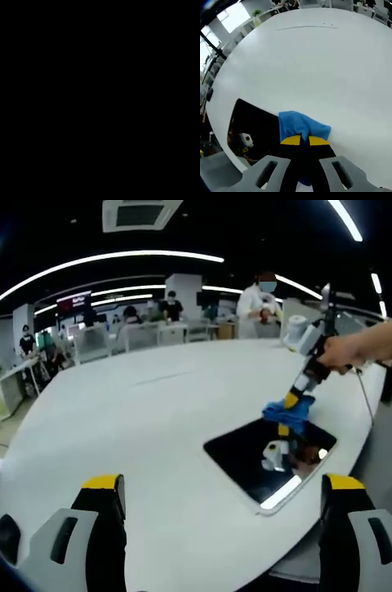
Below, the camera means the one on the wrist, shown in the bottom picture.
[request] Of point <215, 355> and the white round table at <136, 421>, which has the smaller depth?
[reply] The white round table at <136, 421>.
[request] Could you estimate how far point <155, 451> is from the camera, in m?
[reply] 0.291 meters.
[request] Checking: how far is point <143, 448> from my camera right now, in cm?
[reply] 29.7 centimeters.
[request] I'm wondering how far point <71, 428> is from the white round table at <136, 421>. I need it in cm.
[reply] 18.7 centimeters.
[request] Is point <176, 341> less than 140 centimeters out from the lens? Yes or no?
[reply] No.
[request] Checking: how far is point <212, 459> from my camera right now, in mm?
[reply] 264 millimeters.
